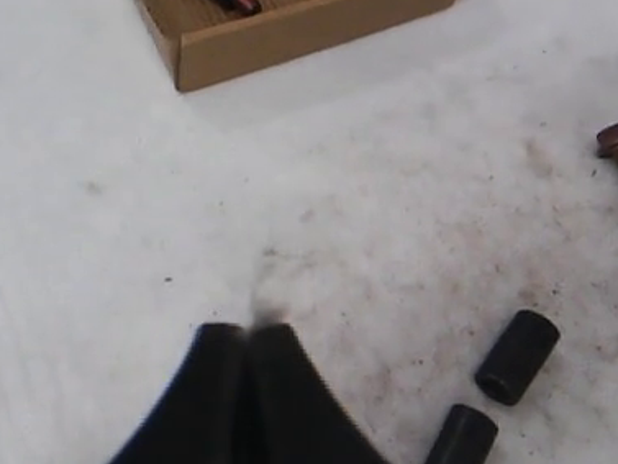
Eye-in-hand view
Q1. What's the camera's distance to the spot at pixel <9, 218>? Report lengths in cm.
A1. 32.8 cm from the camera.

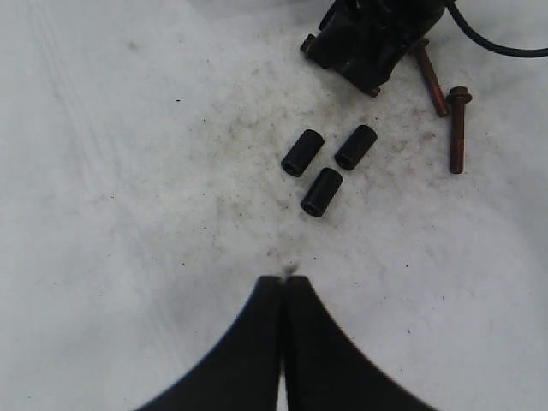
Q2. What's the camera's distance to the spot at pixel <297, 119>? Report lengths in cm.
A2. 32.8 cm from the camera.

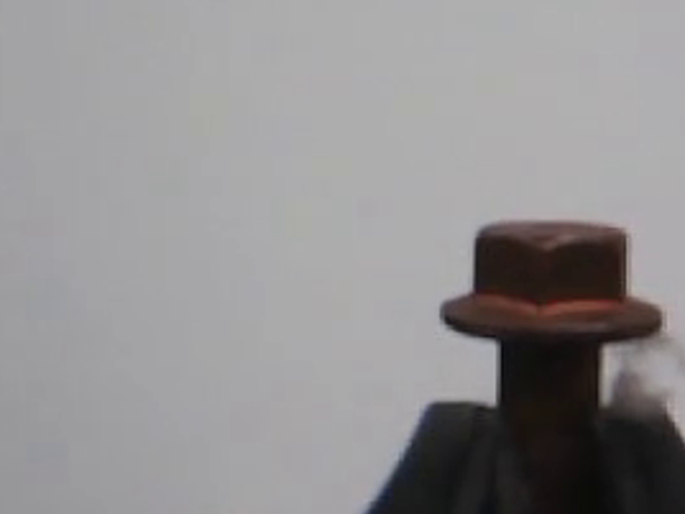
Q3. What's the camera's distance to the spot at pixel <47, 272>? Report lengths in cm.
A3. 89.9 cm from the camera.

